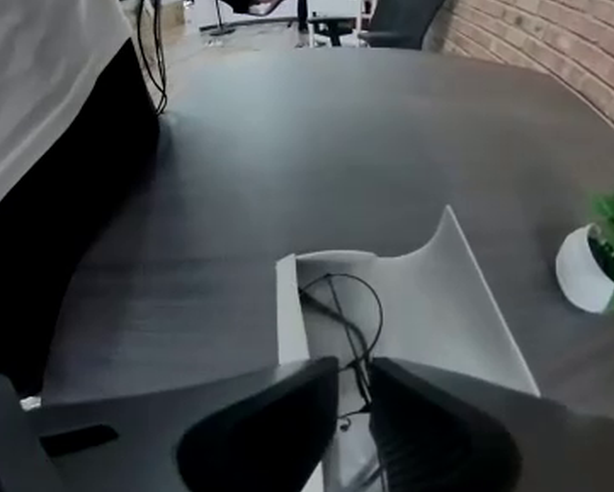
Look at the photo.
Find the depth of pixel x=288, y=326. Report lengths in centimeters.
Roughly 13.5 centimeters
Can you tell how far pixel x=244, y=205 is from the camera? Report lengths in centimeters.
Roughly 20.1 centimeters
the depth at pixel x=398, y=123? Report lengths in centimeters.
Roughly 25.1 centimeters
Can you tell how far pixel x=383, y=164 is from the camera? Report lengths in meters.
Roughly 0.214 meters
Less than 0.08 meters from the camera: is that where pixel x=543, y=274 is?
Nope
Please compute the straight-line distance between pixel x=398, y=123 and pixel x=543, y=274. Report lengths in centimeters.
Roughly 20.7 centimeters
